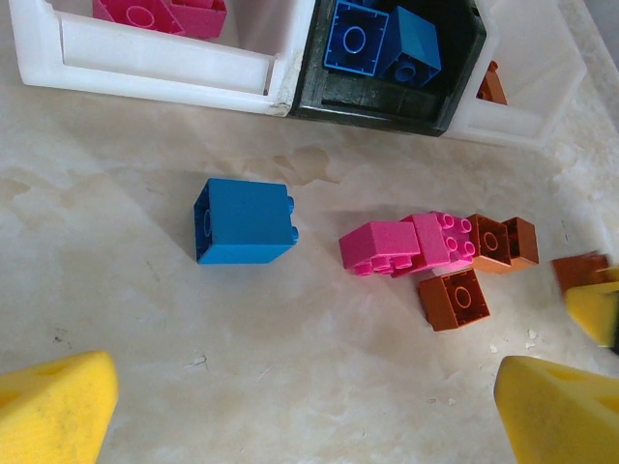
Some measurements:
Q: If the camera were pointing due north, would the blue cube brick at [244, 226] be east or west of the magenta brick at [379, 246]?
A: West
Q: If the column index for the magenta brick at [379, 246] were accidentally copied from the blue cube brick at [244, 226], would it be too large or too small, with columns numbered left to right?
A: Too small
